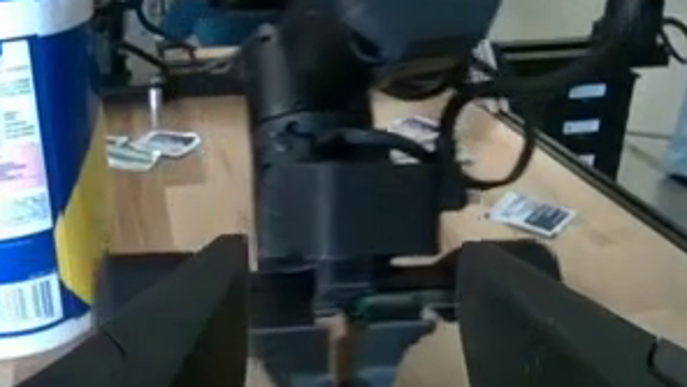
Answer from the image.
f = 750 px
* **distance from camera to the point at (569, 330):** 80 millimeters
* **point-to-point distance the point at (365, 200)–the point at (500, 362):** 181 millimeters
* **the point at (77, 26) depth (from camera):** 349 millimeters
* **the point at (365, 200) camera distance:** 274 millimeters
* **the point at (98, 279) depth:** 304 millimeters
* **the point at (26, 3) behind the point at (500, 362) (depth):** 223 millimeters
